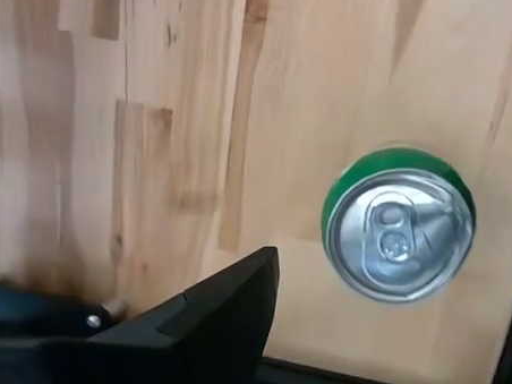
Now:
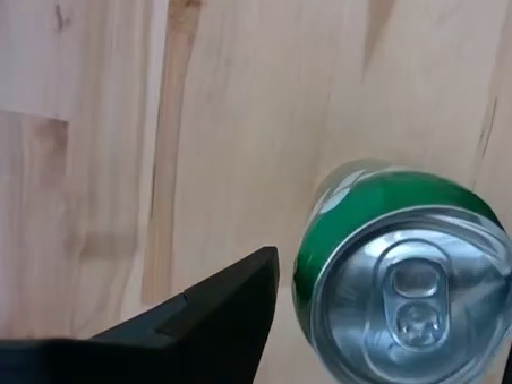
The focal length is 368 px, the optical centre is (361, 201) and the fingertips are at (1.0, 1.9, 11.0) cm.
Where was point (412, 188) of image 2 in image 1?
[394, 158]
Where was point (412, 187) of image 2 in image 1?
[394, 158]
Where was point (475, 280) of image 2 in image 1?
[429, 216]
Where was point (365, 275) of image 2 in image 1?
[360, 215]
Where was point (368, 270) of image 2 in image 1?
[362, 212]
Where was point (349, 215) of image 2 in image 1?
[351, 177]
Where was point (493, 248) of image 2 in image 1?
[441, 196]
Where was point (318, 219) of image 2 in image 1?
[337, 182]
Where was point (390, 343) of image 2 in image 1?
[379, 260]
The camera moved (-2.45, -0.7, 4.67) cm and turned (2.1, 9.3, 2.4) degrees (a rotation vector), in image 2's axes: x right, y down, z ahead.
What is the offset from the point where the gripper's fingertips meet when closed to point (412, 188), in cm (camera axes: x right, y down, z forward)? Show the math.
Same point in image 1: (394, 158)
Lens distortion: small
Corrected for the turn = (394, 158) rotated by (-2.1, -9.3, -2.4) degrees = (333, 172)
Parallax in x = 333 - 412 = -79 px
Pixels from centre = 333 - 361 = -28 px
Depth = (focal length · move right - pixels from centre · move ahead) / parallax = (368 · (-2.45) - (-28) · 4.67) / (-79) = (-901.6 - (-130.76)) / (-79) = -770.84 / (-79) = 9.8 cm
Right of the camera = (x - centre x) · depth / focal length = (412 - 361) · 9.8 / 368 = 1.4 cm
Down from the camera = (y - centre y) · depth / focal length = (188 - 201) · 9.8 / 368 = -0.3 cm
Offset = (right, down, depth) - fingertips = (1.4, -0.3, 9.8) - (1.0, 1.9, 11.0) = (0.4, -2.2, -1.2) cm
Between the fingers? no
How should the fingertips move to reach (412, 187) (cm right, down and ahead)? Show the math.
Same point in image 1: (394, 158)
Lens distortion: small
Corrected for the turn = (394, 158) rotated by (-2.1, -9.3, -2.4) degrees = (333, 172)
Parallax in x = 333 - 412 = -79 px
Pixels from centre = 333 - 361 = -28 px
Depth = (focal length · move right - pixels from centre · move ahead) / parallax = (368 · (-2.45) - (-28) · 4.67) / (-79) = (-901.6 - (-130.76)) / (-79) = -770.84 / (-79) = 9.8 cm
Right of the camera = (x - centre x) · depth / focal length = (412 - 361) · 9.8 / 368 = 1.4 cm
Down from the camera = (y - centre y) · depth / focal length = (187 - 201) · 9.8 / 368 = -0.4 cm
Offset = (right, down, depth) - fingertips = (1.4, -0.4, 9.8) - (1.0, 1.9, 11.0) = (0.4, -2.3, -1.2) cm
Between the fingers? no
